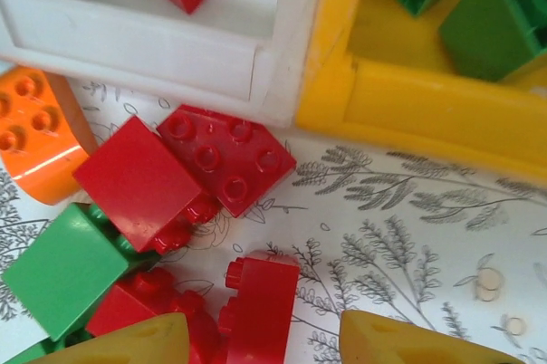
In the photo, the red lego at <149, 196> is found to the left of the gripper.
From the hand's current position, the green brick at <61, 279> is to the left.
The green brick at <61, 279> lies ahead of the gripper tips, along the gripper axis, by 3.0 centimetres.
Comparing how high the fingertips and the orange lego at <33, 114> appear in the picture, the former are lower.
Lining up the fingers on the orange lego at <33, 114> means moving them 9.1 centimetres to the left and 4.1 centimetres up.
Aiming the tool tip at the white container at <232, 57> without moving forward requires 1.0 centimetres to the left and 6.3 centimetres up.
